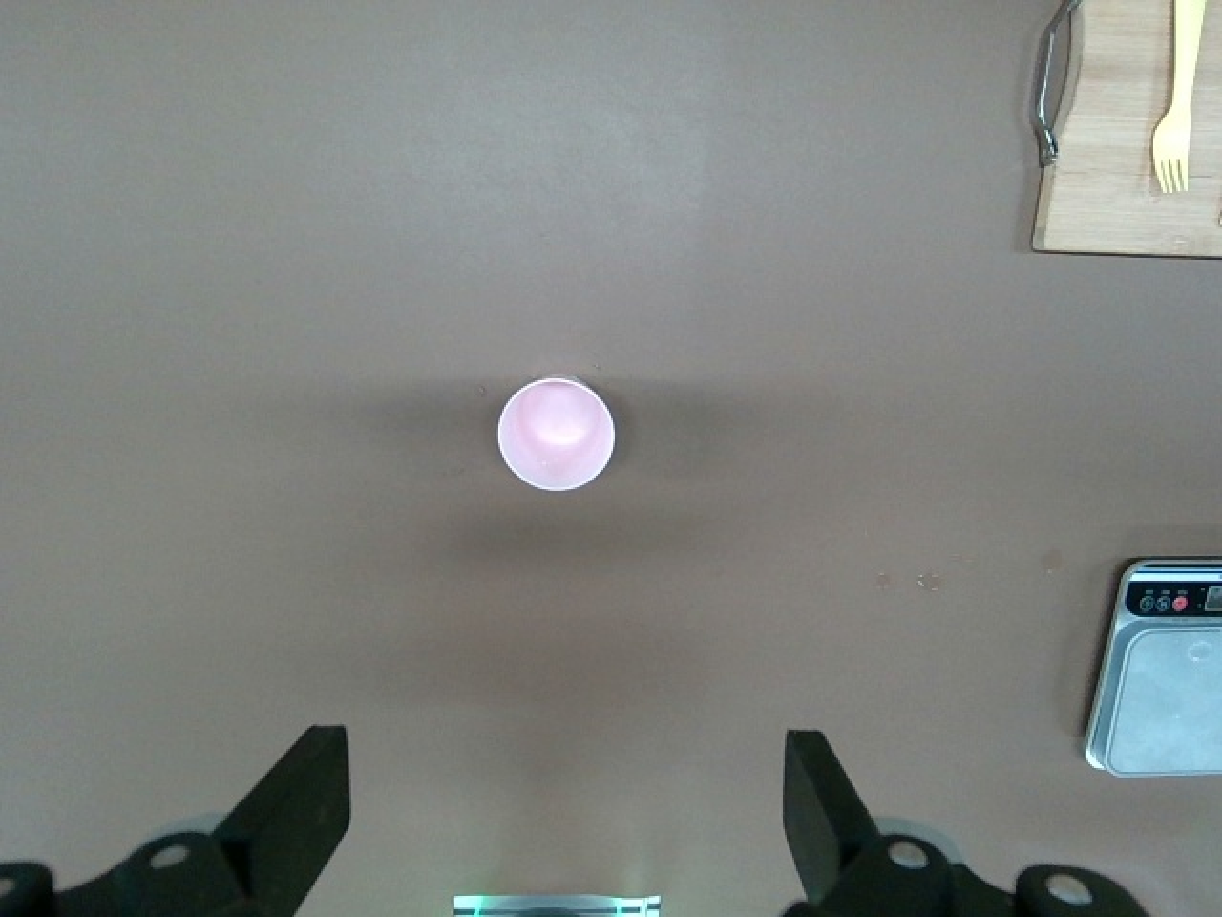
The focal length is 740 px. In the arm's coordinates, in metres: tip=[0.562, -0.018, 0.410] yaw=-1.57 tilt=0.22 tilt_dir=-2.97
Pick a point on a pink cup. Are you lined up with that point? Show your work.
Pink cup: pixel (556, 434)
Where the gripper would land: (581, 387)
Error right in the picture ~ -0.020 m
Error up in the picture ~ -0.036 m
Picture right, in the arm's axes = (cos(yaw), sin(yaw)) = (cos(-1.57), sin(-1.57)) = (0.001, -1.000)
Picture up, in the arm's axes = (-sin(yaw), cos(yaw)) = (1.000, 0.001)
Move = error right * picture right + error up * picture up = -0.020 * (0.001, -1.000) + (-0.036) * (1.000, 0.001) = (-0.036, 0.020) m
Target = tip + move = (0.562, -0.018) + (-0.036, 0.020) = (0.526, 0.002) m
Length of the move = sqrt((-0.036)**2 + 0.020**2) = 0.041 m
Lined up (within 0.02 m)? 0.041 >= 0.02, so no
